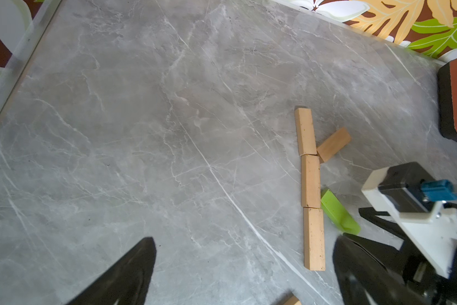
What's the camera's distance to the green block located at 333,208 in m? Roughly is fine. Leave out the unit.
0.28

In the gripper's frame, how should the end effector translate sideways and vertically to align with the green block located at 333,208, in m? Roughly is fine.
right by 0.14, down by 0.12

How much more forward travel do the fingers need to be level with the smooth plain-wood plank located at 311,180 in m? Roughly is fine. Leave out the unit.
0.17

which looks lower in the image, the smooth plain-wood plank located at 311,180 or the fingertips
the fingertips

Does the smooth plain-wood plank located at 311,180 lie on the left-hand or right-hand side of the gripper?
right

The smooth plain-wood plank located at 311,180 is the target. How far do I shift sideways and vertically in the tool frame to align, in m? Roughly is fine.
right by 0.10, down by 0.09

